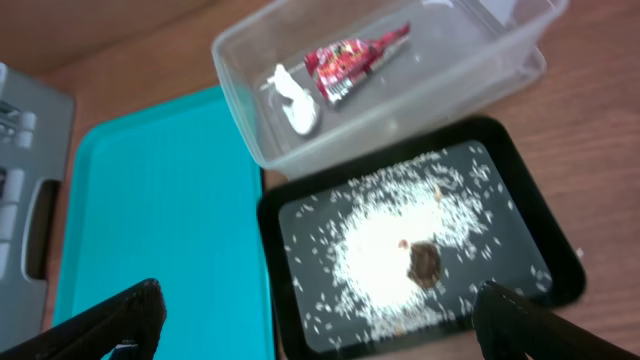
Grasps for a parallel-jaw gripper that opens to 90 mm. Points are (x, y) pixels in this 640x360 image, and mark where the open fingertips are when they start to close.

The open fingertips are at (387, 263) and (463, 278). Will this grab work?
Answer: Yes

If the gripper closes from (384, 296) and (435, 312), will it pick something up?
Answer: No

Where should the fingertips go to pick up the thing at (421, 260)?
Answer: [[417, 295], [427, 236]]

